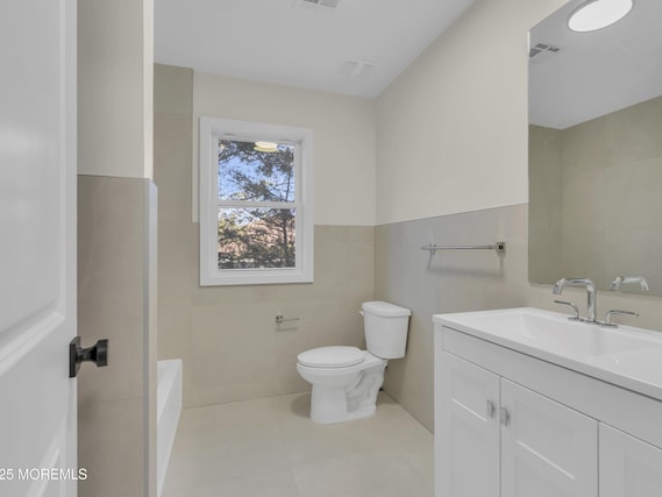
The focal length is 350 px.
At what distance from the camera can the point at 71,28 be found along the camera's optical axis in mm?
679

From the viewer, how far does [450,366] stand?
130cm

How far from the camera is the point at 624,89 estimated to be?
47.2 inches

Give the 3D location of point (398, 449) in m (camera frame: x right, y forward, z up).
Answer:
(0.39, 2.00, -1.16)

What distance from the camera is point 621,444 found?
74cm

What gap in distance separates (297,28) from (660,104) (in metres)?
1.80

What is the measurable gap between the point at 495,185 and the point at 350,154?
1.45 metres

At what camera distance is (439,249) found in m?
2.10

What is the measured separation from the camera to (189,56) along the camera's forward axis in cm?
238

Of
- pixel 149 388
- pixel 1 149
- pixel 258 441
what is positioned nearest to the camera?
pixel 1 149

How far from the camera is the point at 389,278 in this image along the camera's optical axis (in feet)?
8.93

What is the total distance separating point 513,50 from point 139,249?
5.80 ft

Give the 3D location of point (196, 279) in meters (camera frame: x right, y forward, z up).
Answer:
(-0.97, 2.55, -0.23)

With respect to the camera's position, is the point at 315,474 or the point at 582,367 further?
the point at 315,474

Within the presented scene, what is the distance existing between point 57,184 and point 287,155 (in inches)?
93.5

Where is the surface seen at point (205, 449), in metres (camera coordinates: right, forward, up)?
(-0.72, 2.03, -1.15)

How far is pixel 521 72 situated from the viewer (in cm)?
155

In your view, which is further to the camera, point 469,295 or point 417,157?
point 417,157

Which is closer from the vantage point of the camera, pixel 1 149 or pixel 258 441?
pixel 1 149

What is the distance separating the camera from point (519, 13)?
5.13ft

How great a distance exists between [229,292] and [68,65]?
2097 millimetres

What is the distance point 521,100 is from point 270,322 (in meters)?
2.15

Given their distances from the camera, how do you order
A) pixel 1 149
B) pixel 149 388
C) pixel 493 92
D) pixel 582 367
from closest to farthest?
pixel 1 149 → pixel 582 367 → pixel 149 388 → pixel 493 92
